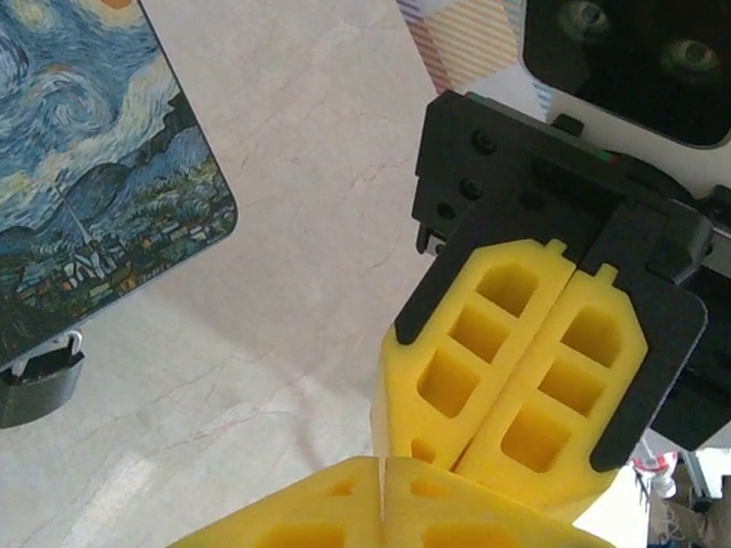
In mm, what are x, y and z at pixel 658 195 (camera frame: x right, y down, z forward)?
(64, -17, 126)

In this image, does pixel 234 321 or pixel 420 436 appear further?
pixel 234 321

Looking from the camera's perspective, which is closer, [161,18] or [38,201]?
[38,201]

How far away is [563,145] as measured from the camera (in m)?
0.135

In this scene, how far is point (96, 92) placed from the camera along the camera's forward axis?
22.0 centimetres

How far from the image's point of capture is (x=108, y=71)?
0.225 m

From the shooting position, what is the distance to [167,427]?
0.993 feet

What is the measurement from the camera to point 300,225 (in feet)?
1.355

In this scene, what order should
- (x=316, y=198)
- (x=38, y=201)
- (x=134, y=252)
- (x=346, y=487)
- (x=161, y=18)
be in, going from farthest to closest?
(x=316, y=198), (x=161, y=18), (x=134, y=252), (x=38, y=201), (x=346, y=487)

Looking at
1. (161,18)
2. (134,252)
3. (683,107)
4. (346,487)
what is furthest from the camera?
(161,18)

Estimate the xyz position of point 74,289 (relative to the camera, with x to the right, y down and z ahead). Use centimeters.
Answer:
(-9.9, 0.5, 20.1)

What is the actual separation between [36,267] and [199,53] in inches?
8.70

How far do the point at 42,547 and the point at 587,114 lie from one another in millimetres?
265

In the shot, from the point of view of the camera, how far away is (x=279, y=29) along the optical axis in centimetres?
43.2

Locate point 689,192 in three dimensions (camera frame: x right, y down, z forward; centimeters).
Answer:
(7.8, -2.0, 13.8)

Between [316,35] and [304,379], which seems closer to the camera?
[304,379]

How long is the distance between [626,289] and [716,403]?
0.179 feet

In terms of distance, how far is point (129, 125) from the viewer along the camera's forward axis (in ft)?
0.751

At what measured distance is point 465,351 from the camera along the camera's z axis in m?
0.116

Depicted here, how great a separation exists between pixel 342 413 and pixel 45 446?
0.199 meters

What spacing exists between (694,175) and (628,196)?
21mm

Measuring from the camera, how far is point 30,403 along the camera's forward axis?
237 millimetres
